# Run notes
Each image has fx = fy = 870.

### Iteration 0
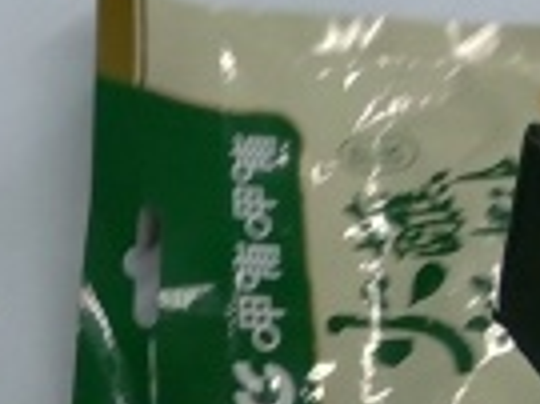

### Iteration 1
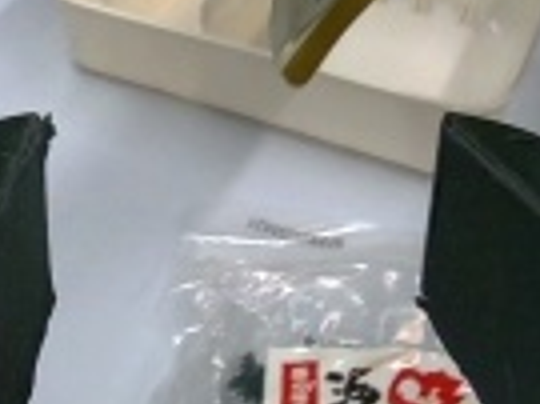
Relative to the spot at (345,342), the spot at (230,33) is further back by 81 mm.
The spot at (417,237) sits 387 mm from the camera.
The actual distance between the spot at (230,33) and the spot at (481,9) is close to 149 mm.
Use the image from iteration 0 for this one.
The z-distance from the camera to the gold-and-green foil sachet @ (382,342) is 179 mm.
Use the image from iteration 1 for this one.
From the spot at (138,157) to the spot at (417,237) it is 134 mm.
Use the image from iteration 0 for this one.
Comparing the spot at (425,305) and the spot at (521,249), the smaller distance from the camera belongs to the spot at (521,249).
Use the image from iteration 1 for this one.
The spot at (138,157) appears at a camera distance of 410 mm.
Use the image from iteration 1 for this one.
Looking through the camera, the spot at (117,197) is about 390 mm away.
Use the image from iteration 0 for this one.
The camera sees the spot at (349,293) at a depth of 183 mm.
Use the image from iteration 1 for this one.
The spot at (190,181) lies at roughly 402 mm from the camera.
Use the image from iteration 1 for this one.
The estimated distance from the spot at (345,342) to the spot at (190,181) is 109 mm.
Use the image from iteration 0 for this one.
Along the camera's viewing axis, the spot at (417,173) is 200 mm out.
